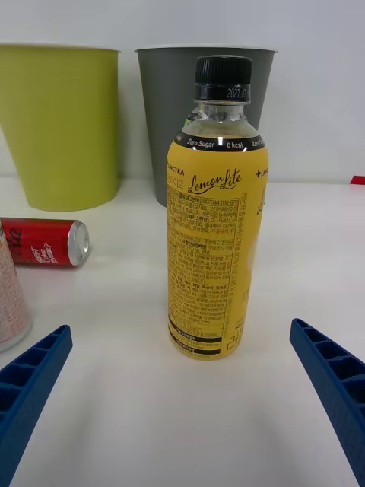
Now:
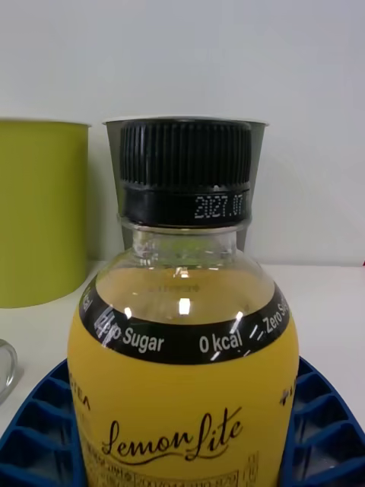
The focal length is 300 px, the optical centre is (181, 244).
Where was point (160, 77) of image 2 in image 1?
[179, 1]
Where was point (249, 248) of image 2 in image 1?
hidden
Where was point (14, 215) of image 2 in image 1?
[65, 132]
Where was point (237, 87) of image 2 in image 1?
[250, 10]
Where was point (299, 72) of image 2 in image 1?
out of view
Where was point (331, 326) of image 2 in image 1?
[317, 222]
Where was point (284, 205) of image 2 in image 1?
[286, 128]
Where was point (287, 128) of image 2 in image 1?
[294, 53]
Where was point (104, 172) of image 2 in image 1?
[128, 96]
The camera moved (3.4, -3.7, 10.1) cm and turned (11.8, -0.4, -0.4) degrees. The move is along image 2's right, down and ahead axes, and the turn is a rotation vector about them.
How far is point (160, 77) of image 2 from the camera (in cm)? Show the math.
Match in image 1: (179, 1)
Lens distortion: small
With the camera's turn undone = (179, 1) rotated by (-11.8, 0.4, 0.4) degrees = (183, 90)
Disparity in x = 183 - 160 = 23 px
Pixels from centre = 183 - 181 = 2 px
Depth = (focal length * move right - pixels from centre * move ahead) / disparity = (300 * 3.4 - 2 * 10.1) / 23 = (1020 - 20.2) / 23 = 999.8 / 23 = 43.5 cm
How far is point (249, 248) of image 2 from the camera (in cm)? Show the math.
Match in image 1: hidden, so can't triangulate
Estimated depth: about 54.1 cm
